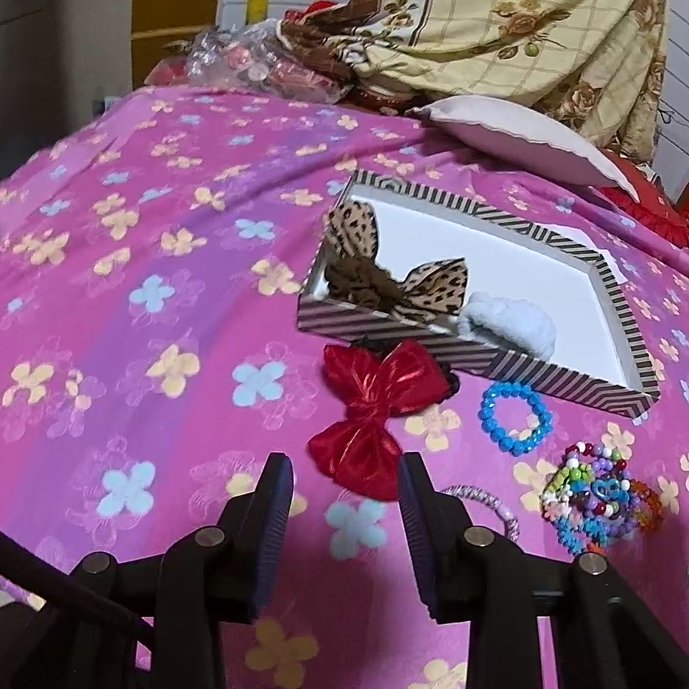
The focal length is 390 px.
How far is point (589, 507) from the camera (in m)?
0.219
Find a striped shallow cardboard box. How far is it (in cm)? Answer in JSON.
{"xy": [479, 358], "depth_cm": 27.1}
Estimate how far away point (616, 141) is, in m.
0.843
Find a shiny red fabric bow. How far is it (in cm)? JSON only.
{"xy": [375, 408], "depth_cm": 23.5}
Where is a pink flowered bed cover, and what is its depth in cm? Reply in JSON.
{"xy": [127, 295], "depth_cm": 27.8}
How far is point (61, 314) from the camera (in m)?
0.253
